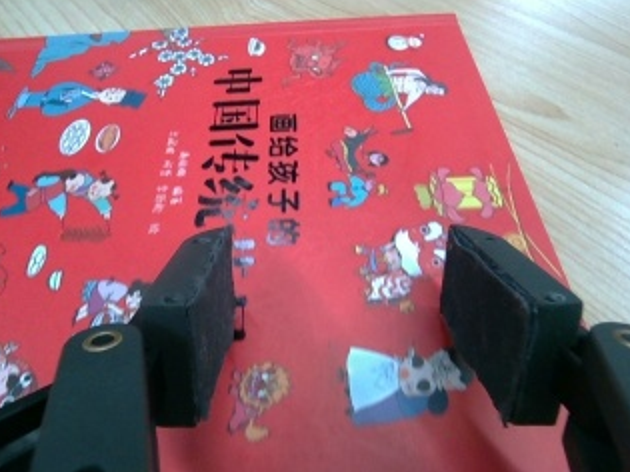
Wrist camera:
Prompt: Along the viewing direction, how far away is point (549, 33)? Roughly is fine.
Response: It's about 19 centimetres away.

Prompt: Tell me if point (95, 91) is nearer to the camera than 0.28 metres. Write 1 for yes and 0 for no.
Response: 1

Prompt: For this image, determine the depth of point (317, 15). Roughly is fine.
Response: 21 centimetres, roughly.

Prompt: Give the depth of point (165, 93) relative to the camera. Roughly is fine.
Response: Approximately 16 centimetres.

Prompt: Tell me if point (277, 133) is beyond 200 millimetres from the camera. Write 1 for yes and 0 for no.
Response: 0

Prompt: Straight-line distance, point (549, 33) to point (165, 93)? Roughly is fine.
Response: Looks like 17 centimetres.

